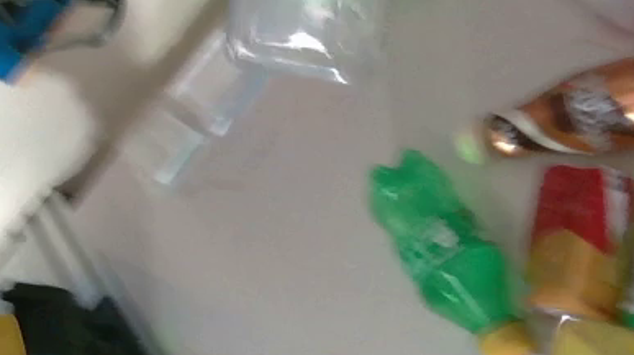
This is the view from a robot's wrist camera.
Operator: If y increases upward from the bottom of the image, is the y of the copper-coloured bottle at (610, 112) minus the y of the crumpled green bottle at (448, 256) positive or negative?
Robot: positive
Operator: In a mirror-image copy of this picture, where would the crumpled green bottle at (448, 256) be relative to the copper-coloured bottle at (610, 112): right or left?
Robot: right
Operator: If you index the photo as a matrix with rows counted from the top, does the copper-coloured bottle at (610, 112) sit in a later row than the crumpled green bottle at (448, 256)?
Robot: no
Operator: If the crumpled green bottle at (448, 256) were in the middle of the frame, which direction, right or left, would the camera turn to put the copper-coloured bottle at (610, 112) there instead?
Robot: right
